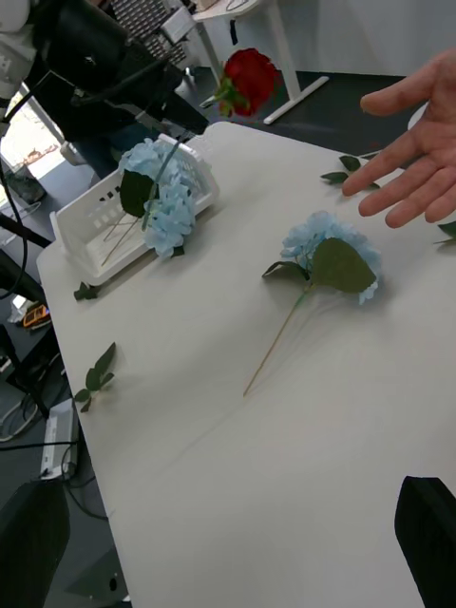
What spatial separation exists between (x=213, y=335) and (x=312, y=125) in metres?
2.273

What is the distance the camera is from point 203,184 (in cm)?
86.8

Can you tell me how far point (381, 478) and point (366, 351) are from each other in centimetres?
15.8

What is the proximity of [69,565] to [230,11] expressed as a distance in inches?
115.70

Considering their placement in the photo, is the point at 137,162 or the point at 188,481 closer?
the point at 188,481

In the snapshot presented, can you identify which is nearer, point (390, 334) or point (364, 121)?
point (390, 334)

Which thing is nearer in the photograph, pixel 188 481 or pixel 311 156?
pixel 188 481

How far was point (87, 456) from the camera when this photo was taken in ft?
5.008

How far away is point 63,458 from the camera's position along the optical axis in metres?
1.512

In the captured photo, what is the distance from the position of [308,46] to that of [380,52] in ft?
2.156

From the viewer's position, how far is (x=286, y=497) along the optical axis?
1.369 ft

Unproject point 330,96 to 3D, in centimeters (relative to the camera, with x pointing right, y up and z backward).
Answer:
(74.4, 145.8, -258.1)

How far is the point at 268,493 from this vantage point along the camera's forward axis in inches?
16.84

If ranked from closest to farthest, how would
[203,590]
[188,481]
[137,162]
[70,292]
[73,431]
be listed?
1. [203,590]
2. [188,481]
3. [137,162]
4. [70,292]
5. [73,431]

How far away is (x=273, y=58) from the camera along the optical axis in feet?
10.417

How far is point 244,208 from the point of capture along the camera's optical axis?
81.6 cm

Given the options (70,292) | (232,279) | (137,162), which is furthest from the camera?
(70,292)

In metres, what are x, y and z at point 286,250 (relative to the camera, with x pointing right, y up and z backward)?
(0.103, 0.090, -0.613)

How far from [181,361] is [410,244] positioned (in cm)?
40.1

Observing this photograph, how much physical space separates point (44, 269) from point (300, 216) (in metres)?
0.746

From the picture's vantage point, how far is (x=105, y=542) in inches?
50.19

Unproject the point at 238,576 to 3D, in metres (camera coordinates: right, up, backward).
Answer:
(0.016, -0.285, -0.388)

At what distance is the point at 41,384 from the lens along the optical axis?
6.290 ft
